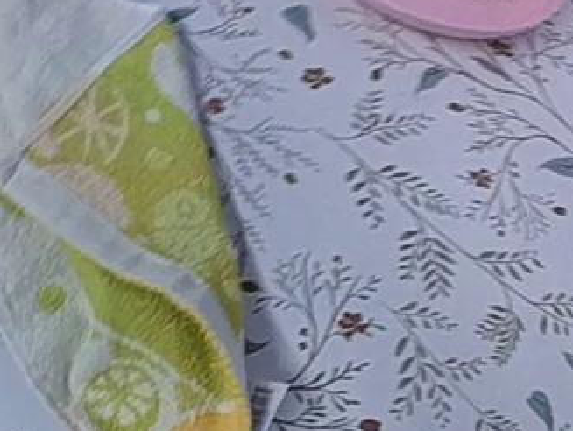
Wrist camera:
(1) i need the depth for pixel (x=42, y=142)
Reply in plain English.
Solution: 0.290 m.
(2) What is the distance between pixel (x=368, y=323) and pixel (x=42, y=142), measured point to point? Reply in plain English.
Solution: Somewhere around 0.187 m.
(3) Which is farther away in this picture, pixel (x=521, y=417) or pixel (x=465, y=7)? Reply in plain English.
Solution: Pixel (x=465, y=7) is further away.
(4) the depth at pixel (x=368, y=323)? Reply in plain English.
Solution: Roughly 0.274 m from the viewpoint.
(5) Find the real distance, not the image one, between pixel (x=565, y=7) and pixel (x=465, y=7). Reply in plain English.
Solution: Close to 0.097 m.
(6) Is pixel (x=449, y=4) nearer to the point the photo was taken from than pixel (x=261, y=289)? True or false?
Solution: false
